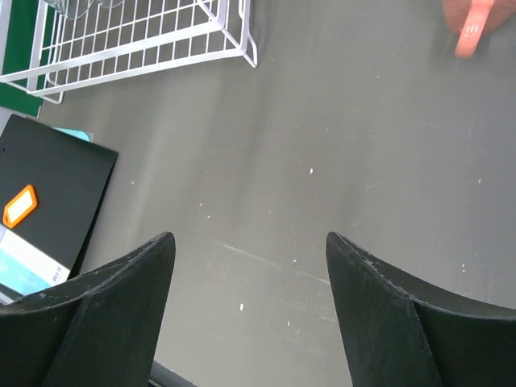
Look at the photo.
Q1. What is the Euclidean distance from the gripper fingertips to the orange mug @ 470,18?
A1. 259 millimetres

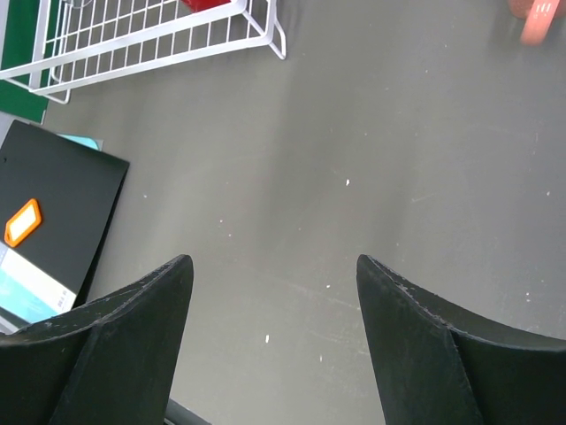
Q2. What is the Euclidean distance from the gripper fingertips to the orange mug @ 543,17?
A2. 247 millimetres

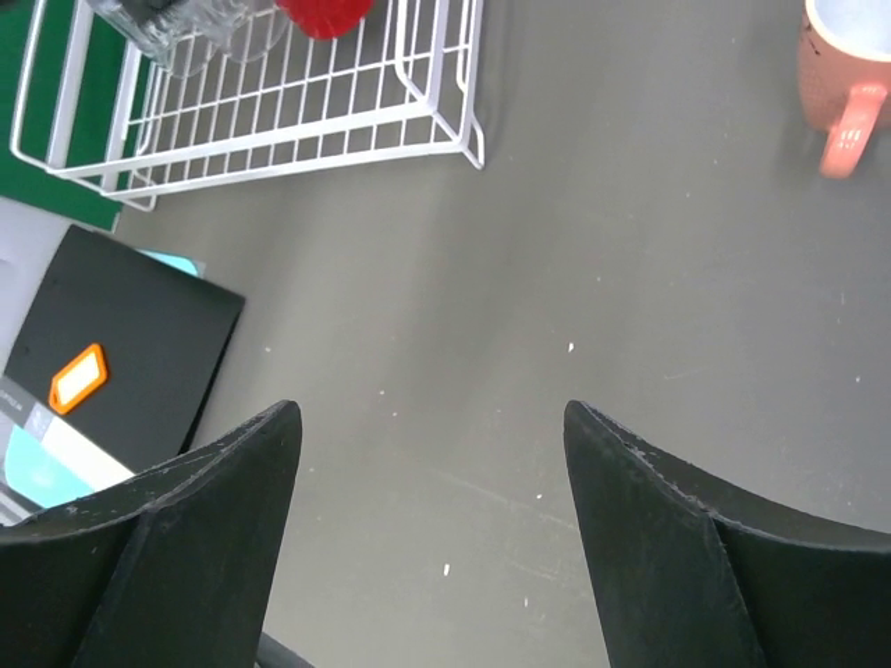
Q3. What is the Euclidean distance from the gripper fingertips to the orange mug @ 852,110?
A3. 266 millimetres

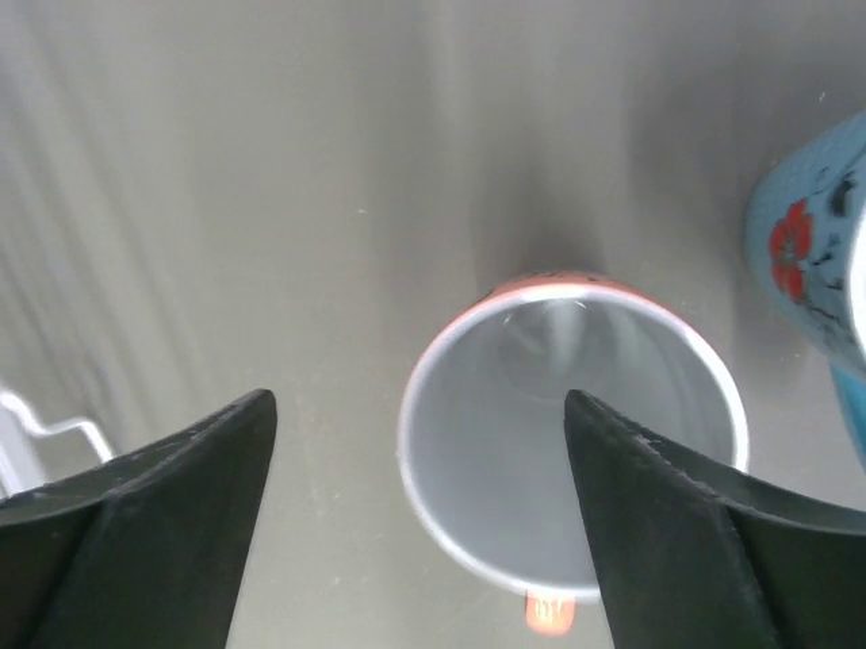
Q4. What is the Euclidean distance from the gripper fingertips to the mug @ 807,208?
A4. 107 millimetres

